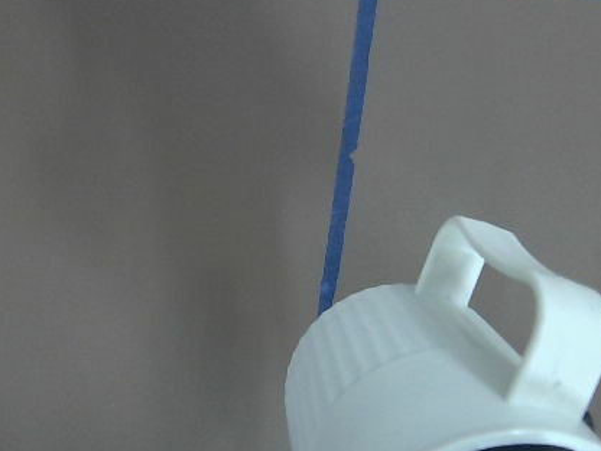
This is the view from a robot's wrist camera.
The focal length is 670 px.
Depth to the spot at pixel column 442, row 145, please. Use cm. Reply in plain English. Estimated at 37.9 centimeters.
Does the camera see the cup near column 413, row 385 at a greater distance than the spot at pixel column 25, row 321? No
Quick one: depth of the spot at pixel column 41, row 435, in cm? Reply in plain English. Its depth is about 41.3 centimeters.
